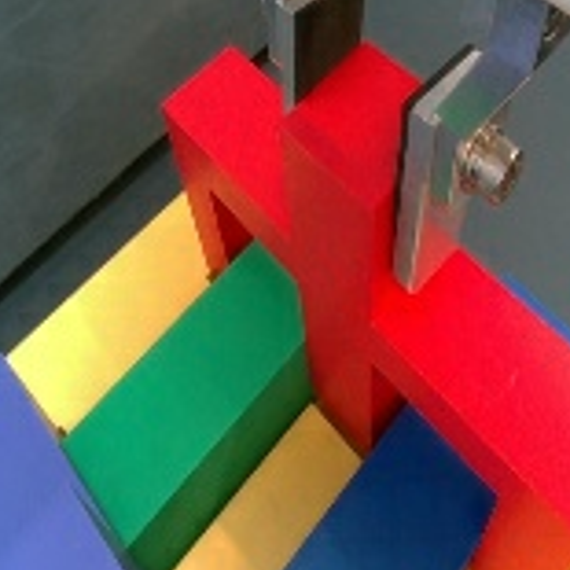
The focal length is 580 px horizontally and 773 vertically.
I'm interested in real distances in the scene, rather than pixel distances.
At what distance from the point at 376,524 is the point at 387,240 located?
0.206 ft

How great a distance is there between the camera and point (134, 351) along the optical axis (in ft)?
0.76

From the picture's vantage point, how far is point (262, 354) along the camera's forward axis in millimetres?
190

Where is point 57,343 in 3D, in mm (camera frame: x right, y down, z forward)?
(-90, 18, 236)

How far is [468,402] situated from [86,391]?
0.489 feet

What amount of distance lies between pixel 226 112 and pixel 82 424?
89 millimetres

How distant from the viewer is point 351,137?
13.7cm

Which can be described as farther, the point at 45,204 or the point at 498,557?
the point at 45,204

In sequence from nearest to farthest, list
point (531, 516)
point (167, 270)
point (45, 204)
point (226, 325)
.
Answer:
point (531, 516)
point (226, 325)
point (167, 270)
point (45, 204)

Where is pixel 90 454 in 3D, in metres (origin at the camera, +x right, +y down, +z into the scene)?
(-0.060, 0.040, 0.182)

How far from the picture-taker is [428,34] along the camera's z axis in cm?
38.3

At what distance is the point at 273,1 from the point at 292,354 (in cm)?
8.5

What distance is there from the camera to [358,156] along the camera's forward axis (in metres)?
0.13

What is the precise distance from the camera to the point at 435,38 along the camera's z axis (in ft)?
1.25

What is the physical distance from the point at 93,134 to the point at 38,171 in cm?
3.3

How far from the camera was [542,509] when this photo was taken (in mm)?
129

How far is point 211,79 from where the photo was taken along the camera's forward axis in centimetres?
20.4

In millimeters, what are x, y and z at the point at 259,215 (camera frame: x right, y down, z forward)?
(-8, -16, 182)

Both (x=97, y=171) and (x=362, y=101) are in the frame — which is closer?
(x=362, y=101)

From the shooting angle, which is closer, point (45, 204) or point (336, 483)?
point (336, 483)

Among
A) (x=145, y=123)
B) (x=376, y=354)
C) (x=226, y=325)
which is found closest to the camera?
(x=376, y=354)

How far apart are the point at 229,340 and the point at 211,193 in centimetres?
4.3

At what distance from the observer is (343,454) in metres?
0.20
